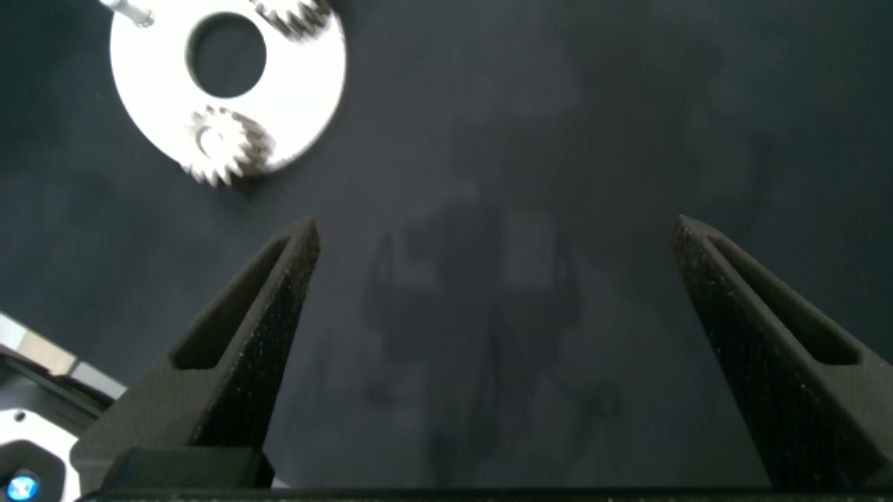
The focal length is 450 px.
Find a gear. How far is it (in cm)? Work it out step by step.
Position in the image: (228, 134)
Endpoints: (195, 144), (269, 152)
Span in pixels = sqrt((269 - 195)^2 + (152 - 144)^2) = 74 px
True span: about 4.1 cm
Distance = focal length * true span / span in pixels = 450 * 4.1 / 74 = 24.9 cm
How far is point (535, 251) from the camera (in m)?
0.278
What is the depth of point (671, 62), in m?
0.264
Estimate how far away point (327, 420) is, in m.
0.294
